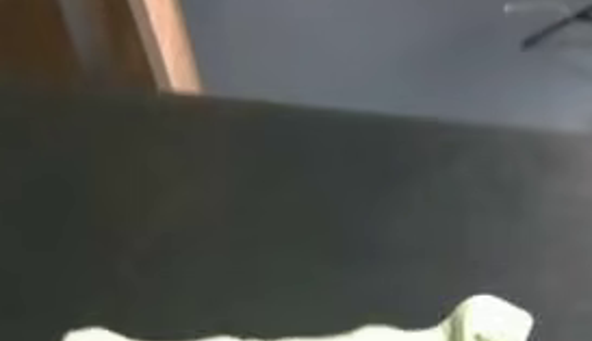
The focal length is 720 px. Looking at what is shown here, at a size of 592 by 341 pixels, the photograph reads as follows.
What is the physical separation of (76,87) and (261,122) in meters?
0.114

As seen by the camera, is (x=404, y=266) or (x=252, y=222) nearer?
(x=404, y=266)

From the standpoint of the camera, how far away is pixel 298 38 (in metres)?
2.409

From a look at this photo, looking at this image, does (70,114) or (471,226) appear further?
(70,114)

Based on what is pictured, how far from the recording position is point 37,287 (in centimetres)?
29.5

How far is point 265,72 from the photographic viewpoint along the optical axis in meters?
2.236

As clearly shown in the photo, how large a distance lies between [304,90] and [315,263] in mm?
1850

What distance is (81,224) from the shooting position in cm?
32.3

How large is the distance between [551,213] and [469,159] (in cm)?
5.3

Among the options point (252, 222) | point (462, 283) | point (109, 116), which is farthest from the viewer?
point (109, 116)

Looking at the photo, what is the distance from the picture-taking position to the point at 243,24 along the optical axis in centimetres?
254.0

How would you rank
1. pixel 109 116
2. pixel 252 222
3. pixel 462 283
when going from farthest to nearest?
pixel 109 116 > pixel 252 222 > pixel 462 283

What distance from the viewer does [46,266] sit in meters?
0.304

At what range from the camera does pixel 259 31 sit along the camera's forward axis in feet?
8.177

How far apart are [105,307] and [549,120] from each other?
5.521 ft

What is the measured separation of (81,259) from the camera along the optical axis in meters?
0.304

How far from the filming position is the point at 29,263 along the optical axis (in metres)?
0.306

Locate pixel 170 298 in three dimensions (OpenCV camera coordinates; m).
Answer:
(-0.045, 0.048, 0.279)

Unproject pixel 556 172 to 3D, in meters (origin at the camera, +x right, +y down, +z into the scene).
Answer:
(0.116, 0.001, 0.306)

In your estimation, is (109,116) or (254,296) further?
(109,116)

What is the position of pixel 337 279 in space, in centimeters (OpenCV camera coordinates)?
(1.6, 4.1, 27.3)

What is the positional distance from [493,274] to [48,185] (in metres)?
0.205

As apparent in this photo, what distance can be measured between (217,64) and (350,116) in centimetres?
200.1
